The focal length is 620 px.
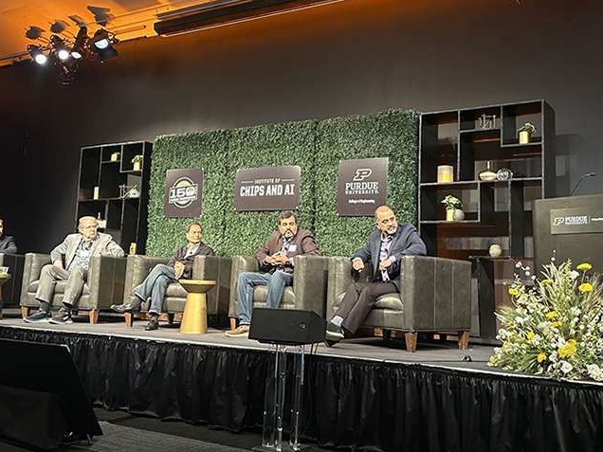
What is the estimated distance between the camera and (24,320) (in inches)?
227

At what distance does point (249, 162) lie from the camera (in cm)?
685

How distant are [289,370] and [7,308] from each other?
588cm

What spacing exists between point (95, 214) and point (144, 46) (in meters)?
2.29

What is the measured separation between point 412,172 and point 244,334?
2.15 m

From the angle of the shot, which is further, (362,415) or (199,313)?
(199,313)

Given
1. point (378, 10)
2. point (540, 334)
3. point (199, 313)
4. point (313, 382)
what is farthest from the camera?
point (378, 10)

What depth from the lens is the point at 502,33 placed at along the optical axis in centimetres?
574

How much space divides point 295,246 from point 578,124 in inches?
107

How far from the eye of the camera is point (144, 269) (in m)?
5.89

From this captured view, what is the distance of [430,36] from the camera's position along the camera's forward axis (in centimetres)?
613

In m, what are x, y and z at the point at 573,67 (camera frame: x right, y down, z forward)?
(2.41, -1.40, 5.35)

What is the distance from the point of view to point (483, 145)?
5.58m

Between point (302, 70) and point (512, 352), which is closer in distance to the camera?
point (512, 352)

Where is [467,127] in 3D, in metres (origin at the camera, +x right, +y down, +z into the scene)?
(1.51, -0.90, 5.53)

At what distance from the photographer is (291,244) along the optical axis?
5623 mm

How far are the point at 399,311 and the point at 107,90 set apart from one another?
19.4 feet

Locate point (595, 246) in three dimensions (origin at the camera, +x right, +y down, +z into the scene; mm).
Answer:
(1493, 106, 3053)

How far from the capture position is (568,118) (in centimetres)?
532

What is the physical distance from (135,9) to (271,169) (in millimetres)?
2922

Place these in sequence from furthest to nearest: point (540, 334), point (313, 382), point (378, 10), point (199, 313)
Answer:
point (378, 10), point (199, 313), point (313, 382), point (540, 334)

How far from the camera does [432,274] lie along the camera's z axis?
14.3 ft

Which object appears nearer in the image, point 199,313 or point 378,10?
point 199,313
